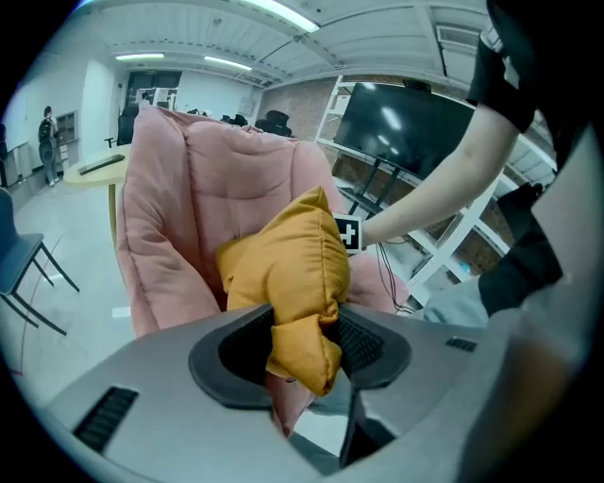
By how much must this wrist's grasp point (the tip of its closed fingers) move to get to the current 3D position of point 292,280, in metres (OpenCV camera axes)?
(-0.013, -0.027, -0.025)

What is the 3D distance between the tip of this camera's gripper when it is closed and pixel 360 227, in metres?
0.177

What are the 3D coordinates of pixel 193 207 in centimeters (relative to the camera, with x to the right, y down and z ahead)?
(-26.9, -7.9, 30.9)

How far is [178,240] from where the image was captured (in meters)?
0.240

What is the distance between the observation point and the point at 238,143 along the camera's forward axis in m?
0.336

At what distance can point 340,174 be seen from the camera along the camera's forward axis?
2.136 metres

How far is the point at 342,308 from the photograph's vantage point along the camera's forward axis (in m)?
0.079

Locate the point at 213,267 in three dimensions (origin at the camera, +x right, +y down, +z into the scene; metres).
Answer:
(-0.236, 0.082, 0.352)

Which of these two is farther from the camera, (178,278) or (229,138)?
(229,138)

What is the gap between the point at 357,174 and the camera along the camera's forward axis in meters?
2.017

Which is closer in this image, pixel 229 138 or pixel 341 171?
pixel 229 138

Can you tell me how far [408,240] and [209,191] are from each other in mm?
2150

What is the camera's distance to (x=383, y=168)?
62.01 inches

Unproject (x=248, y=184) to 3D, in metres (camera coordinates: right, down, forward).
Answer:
(-0.157, -0.165, 0.408)

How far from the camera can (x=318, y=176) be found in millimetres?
512

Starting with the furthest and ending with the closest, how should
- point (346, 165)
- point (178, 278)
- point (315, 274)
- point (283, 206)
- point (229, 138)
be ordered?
point (346, 165) > point (283, 206) > point (229, 138) > point (178, 278) > point (315, 274)

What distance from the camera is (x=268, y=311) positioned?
0.267 ft

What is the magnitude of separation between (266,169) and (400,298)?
0.614m

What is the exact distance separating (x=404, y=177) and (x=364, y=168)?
64.7 cm

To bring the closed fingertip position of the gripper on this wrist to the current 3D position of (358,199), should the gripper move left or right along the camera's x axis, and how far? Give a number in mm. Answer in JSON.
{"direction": "right", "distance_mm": 506}

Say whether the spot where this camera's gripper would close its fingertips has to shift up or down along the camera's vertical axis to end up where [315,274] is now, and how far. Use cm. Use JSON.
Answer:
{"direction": "up", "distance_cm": 3.2}

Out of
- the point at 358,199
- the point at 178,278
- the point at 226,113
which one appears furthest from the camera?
the point at 226,113

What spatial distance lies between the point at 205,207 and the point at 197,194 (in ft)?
0.125

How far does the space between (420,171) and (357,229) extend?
1087mm

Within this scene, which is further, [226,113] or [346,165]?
[226,113]

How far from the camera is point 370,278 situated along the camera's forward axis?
0.434 metres

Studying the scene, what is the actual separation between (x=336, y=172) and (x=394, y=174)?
3.313 ft
